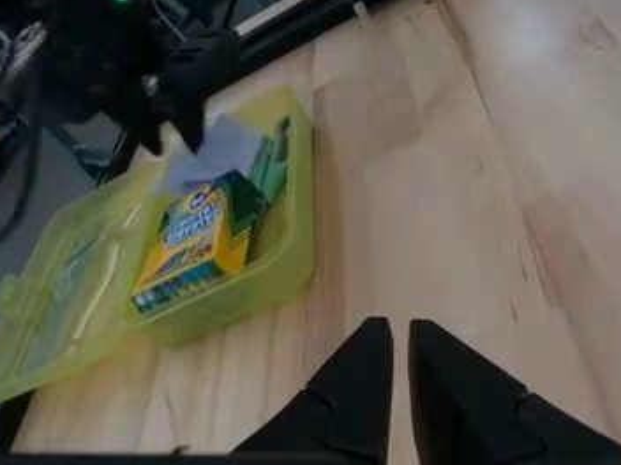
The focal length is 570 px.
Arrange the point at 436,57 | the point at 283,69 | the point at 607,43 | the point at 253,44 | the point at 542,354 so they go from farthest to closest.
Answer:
the point at 253,44 > the point at 283,69 > the point at 436,57 > the point at 607,43 > the point at 542,354

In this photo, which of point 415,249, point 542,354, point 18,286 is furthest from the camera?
point 18,286

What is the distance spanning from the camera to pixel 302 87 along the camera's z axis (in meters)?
0.56

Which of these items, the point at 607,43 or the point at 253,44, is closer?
the point at 607,43

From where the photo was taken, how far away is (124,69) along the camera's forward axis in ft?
1.31

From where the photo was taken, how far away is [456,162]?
36.1cm

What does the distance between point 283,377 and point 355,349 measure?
23.7 cm

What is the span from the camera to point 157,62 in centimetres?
41.5

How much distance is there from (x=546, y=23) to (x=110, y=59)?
1.007ft

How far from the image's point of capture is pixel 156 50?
1.355 ft

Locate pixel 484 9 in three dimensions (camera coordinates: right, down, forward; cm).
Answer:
(14.6, -18.7, 47.2)

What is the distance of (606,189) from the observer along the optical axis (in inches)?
11.11

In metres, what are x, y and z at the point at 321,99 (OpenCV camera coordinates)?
(0.012, -0.120, 0.522)

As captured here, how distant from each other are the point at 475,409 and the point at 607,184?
0.26m

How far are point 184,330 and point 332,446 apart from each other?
32.9 cm

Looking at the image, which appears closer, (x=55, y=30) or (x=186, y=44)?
(x=55, y=30)

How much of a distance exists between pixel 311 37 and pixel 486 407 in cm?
61.3

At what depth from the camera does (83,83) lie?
0.38 metres

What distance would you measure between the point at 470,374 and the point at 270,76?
57.8cm

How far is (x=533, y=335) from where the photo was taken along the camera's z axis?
0.25 m

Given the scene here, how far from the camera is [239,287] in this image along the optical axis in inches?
13.69

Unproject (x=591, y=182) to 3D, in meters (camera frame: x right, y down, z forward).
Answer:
(0.148, -0.027, 0.290)

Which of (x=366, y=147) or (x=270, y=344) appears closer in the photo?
(x=270, y=344)
